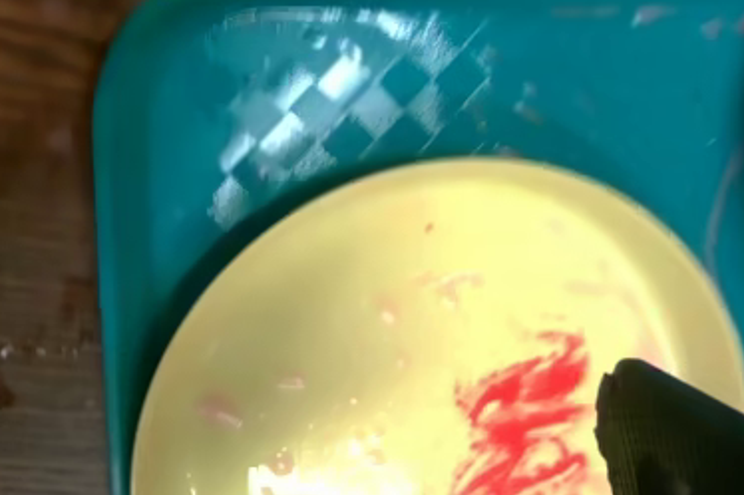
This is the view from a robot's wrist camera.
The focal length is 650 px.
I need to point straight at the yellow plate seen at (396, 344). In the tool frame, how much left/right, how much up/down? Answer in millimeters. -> 33 millimeters to the right; 67 millimeters down
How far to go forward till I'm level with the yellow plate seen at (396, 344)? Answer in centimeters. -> 8.3 centimeters
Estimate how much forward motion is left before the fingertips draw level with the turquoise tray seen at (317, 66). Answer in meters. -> 0.113 meters
